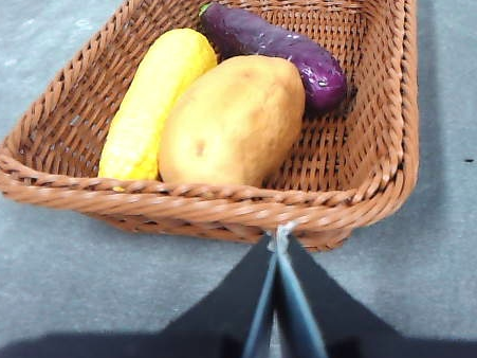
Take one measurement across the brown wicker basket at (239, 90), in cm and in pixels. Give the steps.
Physical size ~ 18.9 cm
Opposite edges: (44, 93), (416, 89)
Size in the image = sqrt((416 - 44)**2 + (93 - 89)**2) = 372 px
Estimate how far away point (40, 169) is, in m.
0.23
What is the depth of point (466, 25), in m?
0.38
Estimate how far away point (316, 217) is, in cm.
17.6
